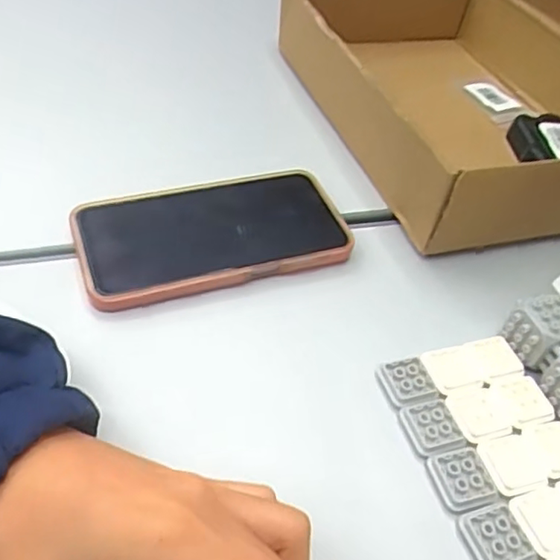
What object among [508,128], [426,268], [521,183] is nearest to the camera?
[521,183]

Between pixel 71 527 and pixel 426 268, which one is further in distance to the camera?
pixel 426 268

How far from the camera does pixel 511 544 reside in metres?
0.268

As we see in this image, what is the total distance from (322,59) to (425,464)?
1.062 ft

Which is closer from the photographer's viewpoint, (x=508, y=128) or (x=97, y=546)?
(x=97, y=546)

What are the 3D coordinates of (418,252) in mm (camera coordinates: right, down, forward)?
(93, -19, 402)

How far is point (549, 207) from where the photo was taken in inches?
15.31

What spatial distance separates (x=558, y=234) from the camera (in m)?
0.417

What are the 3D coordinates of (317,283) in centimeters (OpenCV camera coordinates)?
(2.3, 0.2, 37.1)

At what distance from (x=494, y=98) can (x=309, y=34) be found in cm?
18.1

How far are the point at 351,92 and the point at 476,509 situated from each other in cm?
30.1

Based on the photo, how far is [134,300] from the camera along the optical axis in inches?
13.19

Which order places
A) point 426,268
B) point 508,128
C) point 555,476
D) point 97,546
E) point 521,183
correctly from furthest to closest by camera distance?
1. point 508,128
2. point 426,268
3. point 521,183
4. point 555,476
5. point 97,546

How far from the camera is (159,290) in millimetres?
339

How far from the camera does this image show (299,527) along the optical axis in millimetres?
228

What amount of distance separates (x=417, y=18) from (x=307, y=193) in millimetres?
328

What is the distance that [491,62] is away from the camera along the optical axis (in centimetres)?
67.1

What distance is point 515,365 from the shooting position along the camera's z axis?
0.337 m

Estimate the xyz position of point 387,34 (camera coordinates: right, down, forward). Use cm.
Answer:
(11.3, -25.7, 61.8)

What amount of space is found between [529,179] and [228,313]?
7.82 inches

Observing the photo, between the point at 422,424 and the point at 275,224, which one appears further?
the point at 275,224

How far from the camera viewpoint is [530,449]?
304mm

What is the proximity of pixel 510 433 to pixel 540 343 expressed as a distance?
2.09 inches
